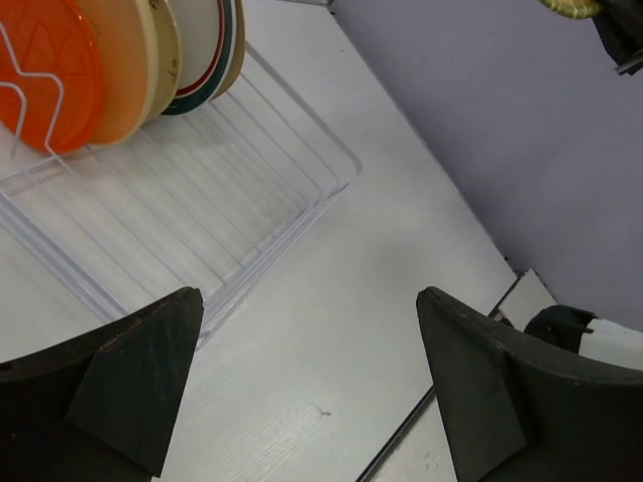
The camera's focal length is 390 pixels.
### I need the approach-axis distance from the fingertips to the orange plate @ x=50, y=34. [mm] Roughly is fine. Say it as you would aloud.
two hundred fifty-one millimetres

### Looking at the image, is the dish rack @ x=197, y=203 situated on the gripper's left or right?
left

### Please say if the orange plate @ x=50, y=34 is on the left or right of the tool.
left

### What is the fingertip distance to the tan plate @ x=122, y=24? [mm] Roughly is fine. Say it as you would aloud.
two hundred seventy-nine millimetres

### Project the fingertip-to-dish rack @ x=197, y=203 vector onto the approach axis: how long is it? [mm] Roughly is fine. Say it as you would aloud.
two hundred thirty-six millimetres

